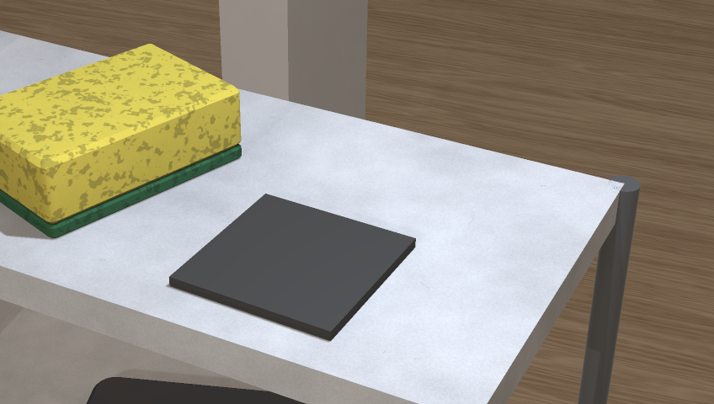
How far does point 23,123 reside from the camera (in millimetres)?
500

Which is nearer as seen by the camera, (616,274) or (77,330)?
(616,274)

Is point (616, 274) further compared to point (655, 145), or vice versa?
point (655, 145)

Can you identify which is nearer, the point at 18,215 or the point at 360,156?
the point at 18,215

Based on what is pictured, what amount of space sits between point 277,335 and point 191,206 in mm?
91

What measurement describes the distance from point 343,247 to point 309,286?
0.093 ft

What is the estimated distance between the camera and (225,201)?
1.694 feet

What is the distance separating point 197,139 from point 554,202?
0.481 feet

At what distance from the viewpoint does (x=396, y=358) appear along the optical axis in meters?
0.432

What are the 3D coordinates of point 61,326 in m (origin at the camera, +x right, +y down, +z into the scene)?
(-0.154, 0.065, 0.673)

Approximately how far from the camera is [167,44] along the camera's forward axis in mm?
3161

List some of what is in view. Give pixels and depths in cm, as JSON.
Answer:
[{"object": "tile", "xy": [295, 265], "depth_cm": 47.1}]

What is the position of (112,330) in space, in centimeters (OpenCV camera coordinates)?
(-8.8, 4.6, 46.4)

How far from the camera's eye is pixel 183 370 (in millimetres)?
644

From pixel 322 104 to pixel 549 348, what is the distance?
557 mm

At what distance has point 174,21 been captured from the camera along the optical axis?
3279 mm

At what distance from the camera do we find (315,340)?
1.444 ft

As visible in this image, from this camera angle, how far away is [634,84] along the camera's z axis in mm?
3013
